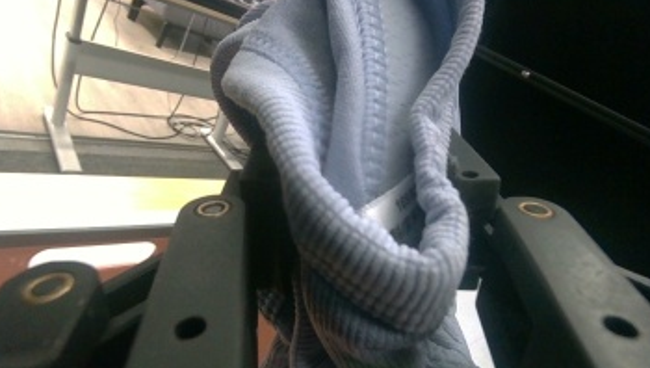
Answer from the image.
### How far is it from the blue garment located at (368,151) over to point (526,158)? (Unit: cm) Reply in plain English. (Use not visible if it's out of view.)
Looks like 136.3 centimeters.

